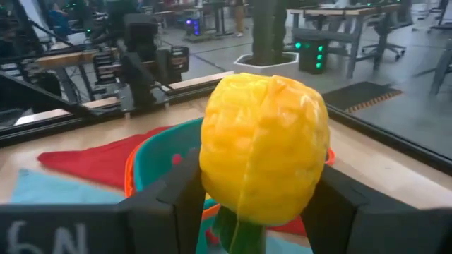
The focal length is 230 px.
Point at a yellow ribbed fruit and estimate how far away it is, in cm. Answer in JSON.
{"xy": [265, 144], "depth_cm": 7.0}
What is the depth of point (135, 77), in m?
0.428
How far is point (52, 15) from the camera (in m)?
2.114
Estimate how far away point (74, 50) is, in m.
1.739
